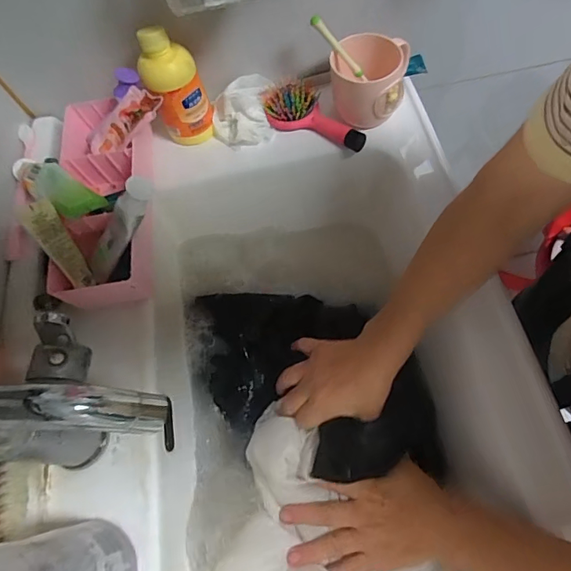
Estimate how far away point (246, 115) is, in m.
0.540
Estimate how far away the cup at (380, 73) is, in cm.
54.8
